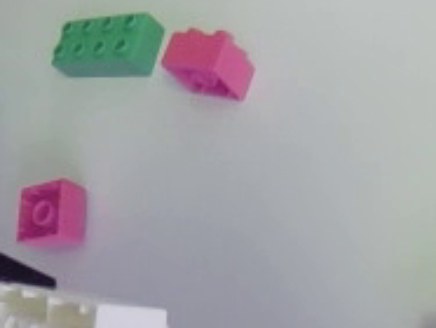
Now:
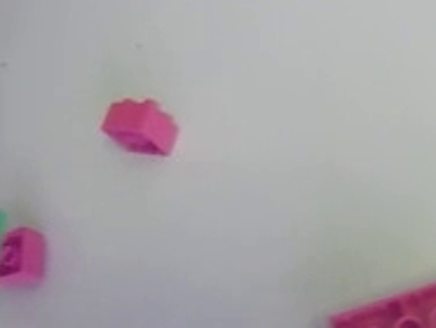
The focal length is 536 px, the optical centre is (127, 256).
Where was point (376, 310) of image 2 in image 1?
out of view
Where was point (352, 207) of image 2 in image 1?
out of view
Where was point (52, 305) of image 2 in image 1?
[95, 275]
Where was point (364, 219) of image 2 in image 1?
out of view
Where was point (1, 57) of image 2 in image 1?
out of view
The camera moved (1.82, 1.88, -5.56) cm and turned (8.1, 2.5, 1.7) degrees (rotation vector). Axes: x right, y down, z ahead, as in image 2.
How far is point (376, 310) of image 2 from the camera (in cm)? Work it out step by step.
Same point in image 1: out of view, so can't triangulate
Depth: about 20.3 cm
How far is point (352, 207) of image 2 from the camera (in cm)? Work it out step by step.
Same point in image 1: out of view, so can't triangulate
Depth: about 23.9 cm
